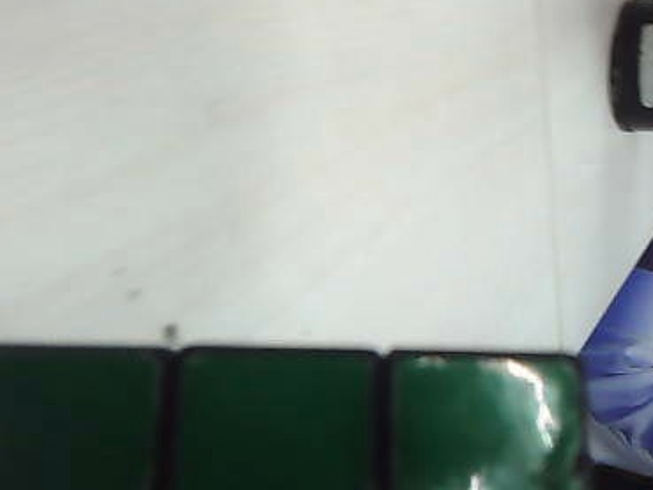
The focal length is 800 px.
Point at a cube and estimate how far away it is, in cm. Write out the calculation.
Location: (489, 482)
Edges: (391, 458), (581, 458)
Apparent span = 581 − 391 = 190 px
Real span ≈ 1.8 cm
Depth = focal length × real span / apparent span = 800 × 1.8 / 190 = 7.6 cm
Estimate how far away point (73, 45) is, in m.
0.15
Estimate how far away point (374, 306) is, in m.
0.25
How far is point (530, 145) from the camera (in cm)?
34.2
